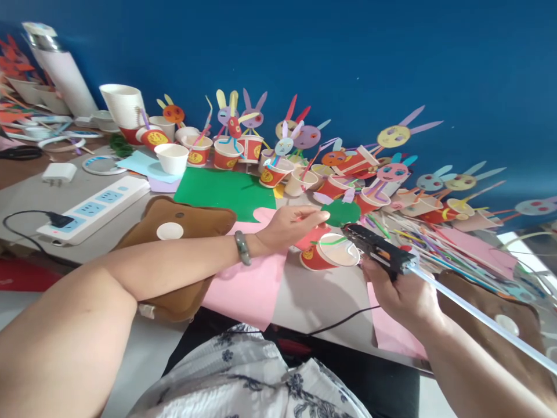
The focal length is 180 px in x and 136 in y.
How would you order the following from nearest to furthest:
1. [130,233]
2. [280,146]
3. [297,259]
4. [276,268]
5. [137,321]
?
[130,233]
[276,268]
[297,259]
[280,146]
[137,321]

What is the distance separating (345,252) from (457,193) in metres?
0.451

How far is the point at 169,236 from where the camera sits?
258 millimetres

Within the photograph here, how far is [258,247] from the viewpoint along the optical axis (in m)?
0.254

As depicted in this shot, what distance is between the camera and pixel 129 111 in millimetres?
364

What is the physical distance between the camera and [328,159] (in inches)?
18.58

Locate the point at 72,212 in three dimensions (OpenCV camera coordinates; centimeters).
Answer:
(-33.9, 0.8, 25.6)

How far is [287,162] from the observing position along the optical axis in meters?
0.492

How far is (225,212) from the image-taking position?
12.72 inches

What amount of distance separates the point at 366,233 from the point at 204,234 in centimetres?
23.1

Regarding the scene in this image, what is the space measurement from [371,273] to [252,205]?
276 mm

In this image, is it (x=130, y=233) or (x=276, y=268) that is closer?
(x=130, y=233)

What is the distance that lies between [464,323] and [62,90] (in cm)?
105.6

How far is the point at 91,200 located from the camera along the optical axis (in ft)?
0.915

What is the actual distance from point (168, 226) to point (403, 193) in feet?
1.909

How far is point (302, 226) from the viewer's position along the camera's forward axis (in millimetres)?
258

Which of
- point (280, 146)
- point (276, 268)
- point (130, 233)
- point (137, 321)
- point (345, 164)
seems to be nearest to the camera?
point (130, 233)

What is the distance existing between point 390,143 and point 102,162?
65.5 cm

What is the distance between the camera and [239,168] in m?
0.530

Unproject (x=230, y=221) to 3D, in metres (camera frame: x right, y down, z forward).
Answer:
(-0.087, 0.030, 0.320)

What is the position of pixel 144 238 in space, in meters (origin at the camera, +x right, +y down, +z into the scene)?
(-0.205, 0.060, 0.254)

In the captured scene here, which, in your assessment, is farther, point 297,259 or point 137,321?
point 137,321
